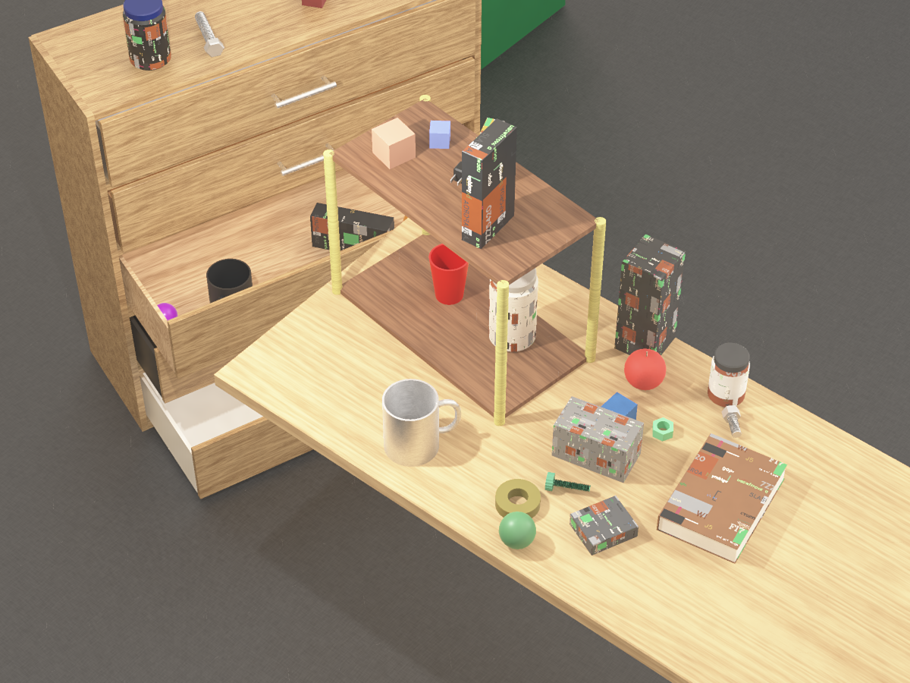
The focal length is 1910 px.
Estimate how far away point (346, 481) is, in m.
3.917
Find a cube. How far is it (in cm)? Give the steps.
Position in the image: (393, 143)
Opposite edges: (373, 152), (414, 134)
Span in the image = sqrt((414 - 373)**2 + (152 - 134)**2) = 45 px
Physical span ~ 7.4 cm
Depth = focal length * physical span / span in the image = 1910 * 7.4 / 45 = 314.1 cm
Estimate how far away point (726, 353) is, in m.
3.047
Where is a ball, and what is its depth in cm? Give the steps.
Position in the image: (517, 530)
Opposite edges: (517, 511), (517, 549)
Span in the image = 549 - 511 = 38 px
Physical span ~ 5.5 cm
Depth = focal length * physical span / span in the image = 1910 * 5.5 / 38 = 276.4 cm
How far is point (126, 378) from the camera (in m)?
3.951
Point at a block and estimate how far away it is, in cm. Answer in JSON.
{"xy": [440, 134], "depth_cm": 304.7}
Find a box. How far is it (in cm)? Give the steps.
Position in the image: (597, 439)
Opposite edges: (554, 422), (639, 455)
Span in the image = sqrt((639 - 554)**2 + (455 - 422)**2) = 91 px
Physical span ~ 14.4 cm
Depth = focal length * physical span / span in the image = 1910 * 14.4 / 91 = 302.2 cm
